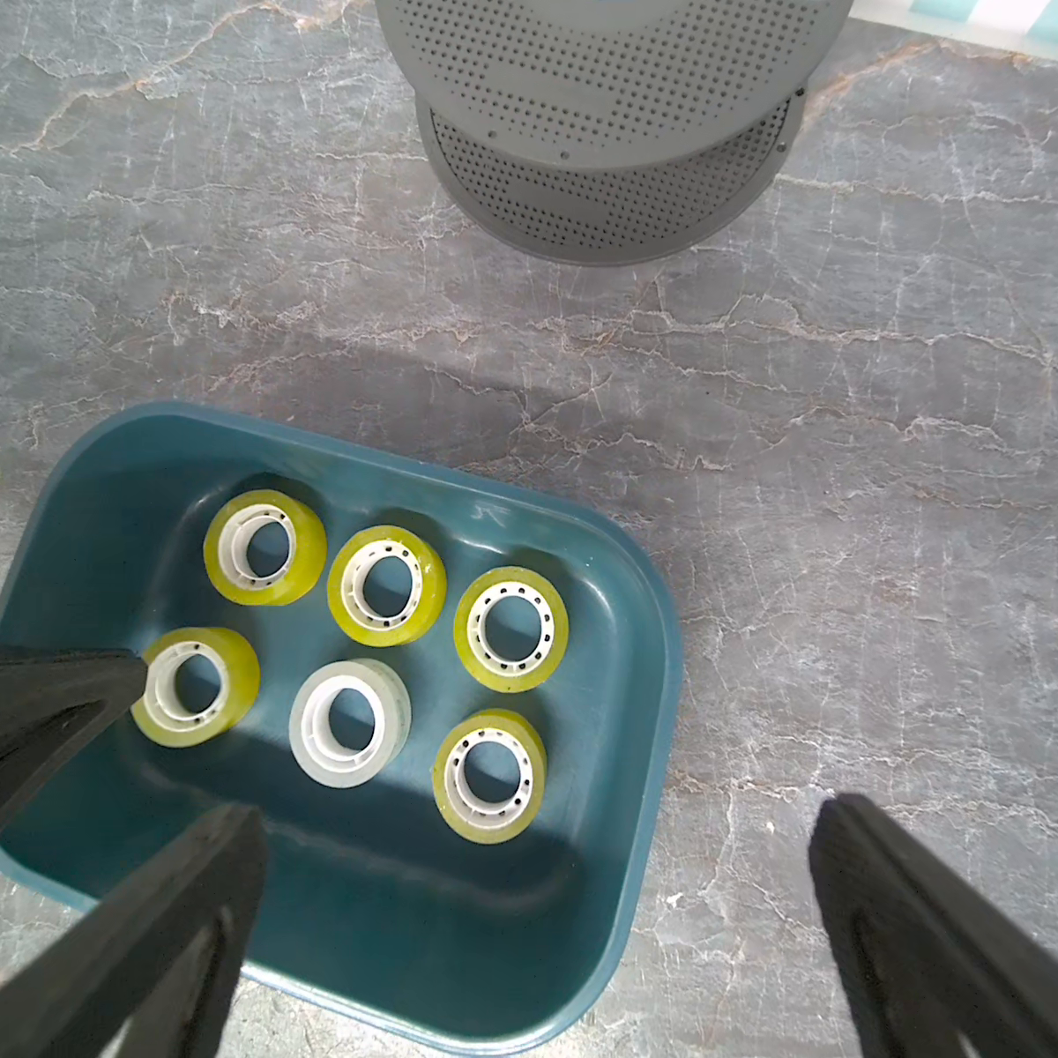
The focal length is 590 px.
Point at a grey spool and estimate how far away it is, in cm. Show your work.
Pixel: (577, 82)
Edges: (411, 85), (799, 85)
Span in the image = 799 - 411 = 388 px
Real span ≈ 15.0 cm
Depth = focal length * real span / span in the image = 590 * 15.0 / 388 = 22.8 cm
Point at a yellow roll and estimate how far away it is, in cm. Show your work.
Pixel: (488, 821)
Edges: (432, 776), (546, 776)
Span in the image = 546 - 432 = 114 px
Real span ≈ 4.6 cm
Depth = focal length * real span / span in the image = 590 * 4.6 / 114 = 23.8 cm
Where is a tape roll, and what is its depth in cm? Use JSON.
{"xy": [171, 725], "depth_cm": 25.1}
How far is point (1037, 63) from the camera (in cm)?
28.6
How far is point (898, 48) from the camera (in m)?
0.29
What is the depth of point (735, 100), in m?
0.22
